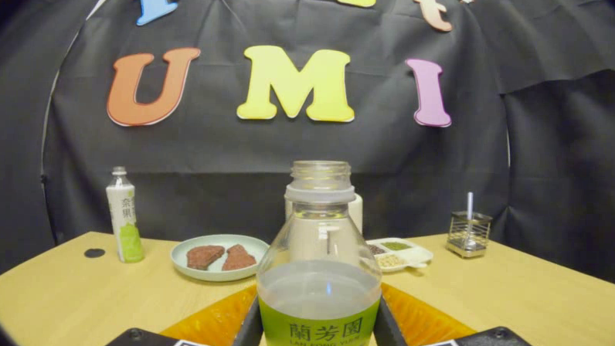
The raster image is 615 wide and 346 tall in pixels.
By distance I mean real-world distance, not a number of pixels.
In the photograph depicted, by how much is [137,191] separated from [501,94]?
1.469 m

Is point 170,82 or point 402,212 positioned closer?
point 170,82

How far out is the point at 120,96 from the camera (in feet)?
1.875

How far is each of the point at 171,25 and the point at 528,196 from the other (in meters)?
1.549

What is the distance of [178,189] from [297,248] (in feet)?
2.016

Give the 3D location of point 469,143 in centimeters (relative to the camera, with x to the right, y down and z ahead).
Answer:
(60.6, -14.0, 79.1)

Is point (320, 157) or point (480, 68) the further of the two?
point (480, 68)

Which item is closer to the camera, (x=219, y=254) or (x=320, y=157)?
(x=219, y=254)

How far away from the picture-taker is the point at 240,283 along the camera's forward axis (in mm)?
373

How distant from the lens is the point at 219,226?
633mm

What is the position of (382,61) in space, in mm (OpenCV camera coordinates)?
(249, -447, 751)

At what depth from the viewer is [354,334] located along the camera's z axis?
0.092 m

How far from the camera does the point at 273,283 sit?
100mm

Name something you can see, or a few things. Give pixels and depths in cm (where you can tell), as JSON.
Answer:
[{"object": "uncapped clear bottle", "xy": [318, 337]}, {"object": "wooden table", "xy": [75, 299]}, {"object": "pale plate", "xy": [219, 256], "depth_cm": 46.9}, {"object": "orange ribbed cup", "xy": [206, 326], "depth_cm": 9.1}, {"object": "white container", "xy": [356, 212]}, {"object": "metal holder", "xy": [467, 234], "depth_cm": 46.4}]

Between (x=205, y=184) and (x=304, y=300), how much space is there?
1.983 ft

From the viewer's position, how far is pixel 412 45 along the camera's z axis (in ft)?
2.547

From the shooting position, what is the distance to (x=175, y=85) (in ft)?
2.040

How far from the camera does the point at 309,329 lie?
8.8 centimetres
